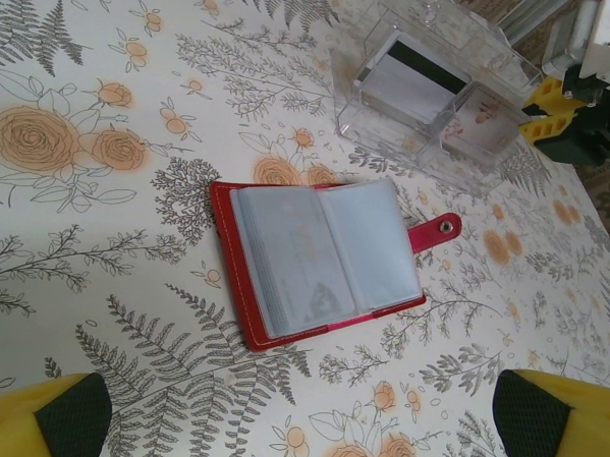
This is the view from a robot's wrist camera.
Prompt: Before grasping the soft red folding card holder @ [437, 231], does the gripper need to go left? Yes or no?
Response: no

Prompt: Compute the distance along the gripper's forward axis from the finger tips to the soft red folding card holder. Tell me briefly.
Response: About 224 millimetres along the axis.

